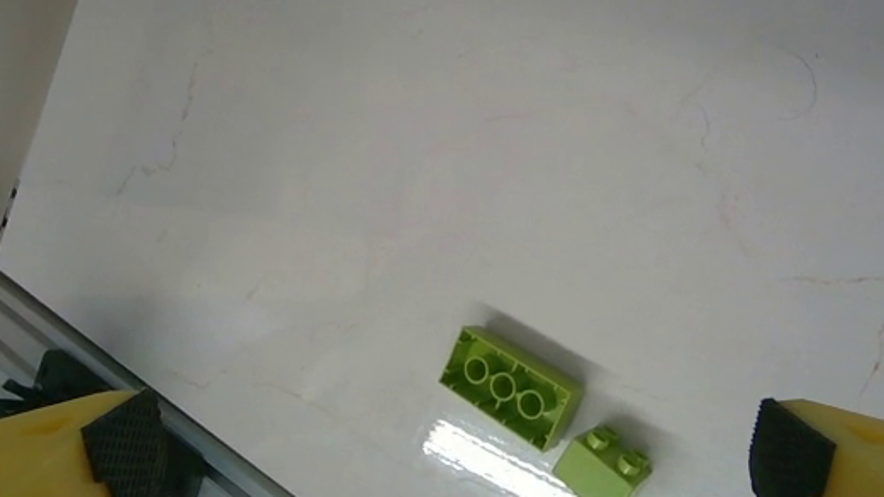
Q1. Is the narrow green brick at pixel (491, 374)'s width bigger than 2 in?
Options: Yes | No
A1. No

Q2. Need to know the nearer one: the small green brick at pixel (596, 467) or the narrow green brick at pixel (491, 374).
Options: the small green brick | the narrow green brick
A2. the small green brick

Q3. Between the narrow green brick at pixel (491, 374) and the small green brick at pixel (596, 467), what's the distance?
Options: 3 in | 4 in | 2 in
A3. 3 in

